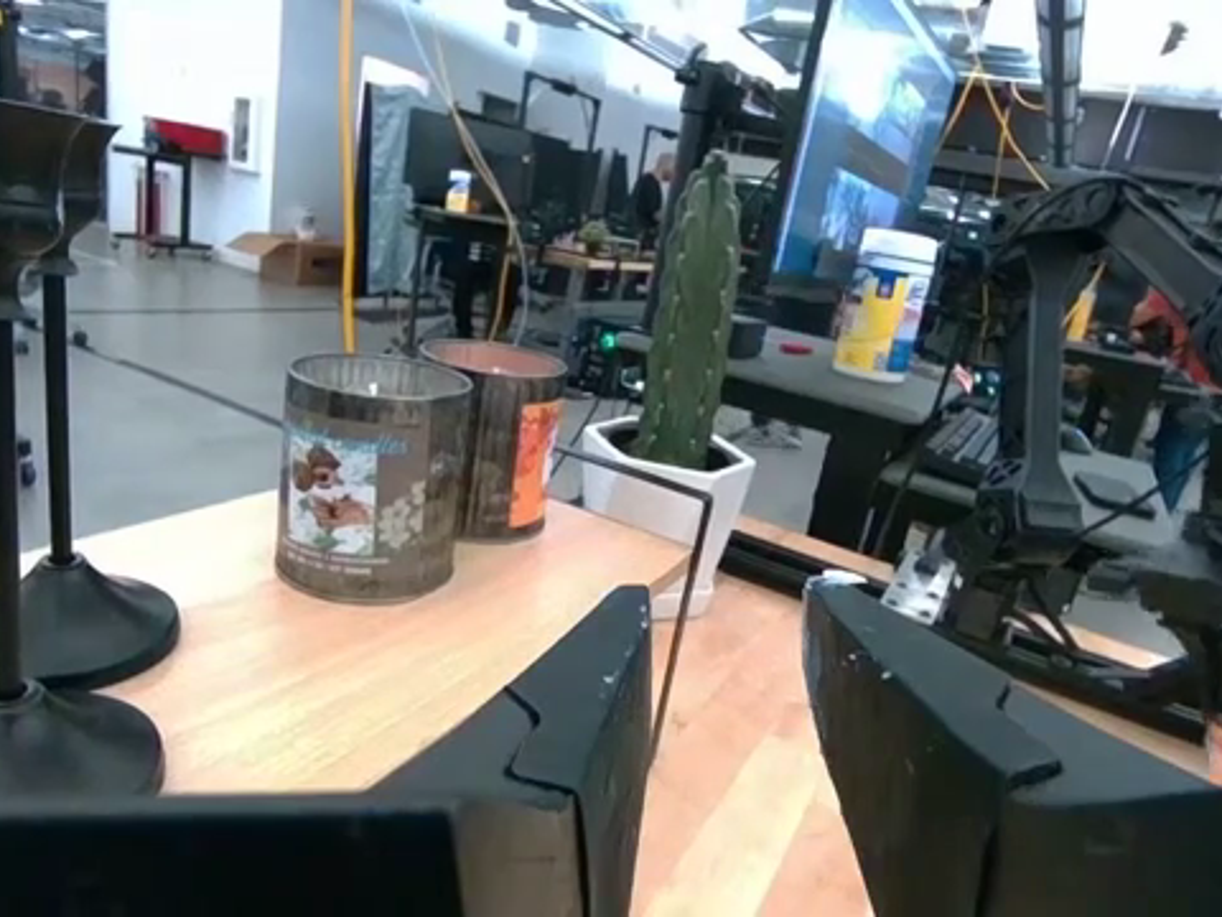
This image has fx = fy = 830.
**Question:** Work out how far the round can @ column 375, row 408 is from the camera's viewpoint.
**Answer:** 314 mm

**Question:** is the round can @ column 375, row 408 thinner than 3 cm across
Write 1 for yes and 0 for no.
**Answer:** 0

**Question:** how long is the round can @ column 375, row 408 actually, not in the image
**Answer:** 106 mm

